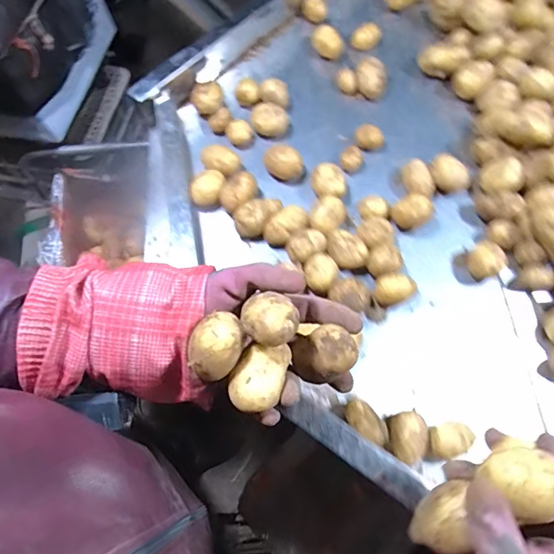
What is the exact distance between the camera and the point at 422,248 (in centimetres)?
53.3

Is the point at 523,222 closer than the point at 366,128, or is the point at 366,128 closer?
the point at 523,222

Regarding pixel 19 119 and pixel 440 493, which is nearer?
pixel 440 493

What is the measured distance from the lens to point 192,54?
1.932ft

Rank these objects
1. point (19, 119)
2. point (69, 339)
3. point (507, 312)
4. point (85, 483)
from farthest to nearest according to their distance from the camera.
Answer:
point (19, 119) → point (507, 312) → point (69, 339) → point (85, 483)

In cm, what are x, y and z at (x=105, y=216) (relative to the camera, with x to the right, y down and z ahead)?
(-30.4, -10.8, 77.2)

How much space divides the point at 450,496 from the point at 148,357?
22.5cm

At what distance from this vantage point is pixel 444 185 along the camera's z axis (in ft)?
1.74

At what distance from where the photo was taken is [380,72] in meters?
0.59

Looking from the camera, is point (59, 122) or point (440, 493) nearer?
point (440, 493)

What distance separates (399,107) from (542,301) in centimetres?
31.8

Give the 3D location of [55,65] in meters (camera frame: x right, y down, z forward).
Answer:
(-0.493, -0.471, 0.969)

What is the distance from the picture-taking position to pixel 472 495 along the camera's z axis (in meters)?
0.25

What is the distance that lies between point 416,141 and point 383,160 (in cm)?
5.8

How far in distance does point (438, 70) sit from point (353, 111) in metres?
0.13

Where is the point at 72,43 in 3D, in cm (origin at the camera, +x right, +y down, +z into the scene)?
(-47.9, -54.9, 102.2)

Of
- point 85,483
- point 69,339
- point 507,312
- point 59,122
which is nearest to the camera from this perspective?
point 85,483

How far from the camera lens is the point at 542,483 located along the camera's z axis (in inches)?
9.50

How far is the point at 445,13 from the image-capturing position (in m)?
0.61

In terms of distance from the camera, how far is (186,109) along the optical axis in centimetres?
60.8

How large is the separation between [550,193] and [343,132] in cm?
26.5

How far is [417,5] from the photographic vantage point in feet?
2.20

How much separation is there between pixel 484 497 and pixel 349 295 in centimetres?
24.0
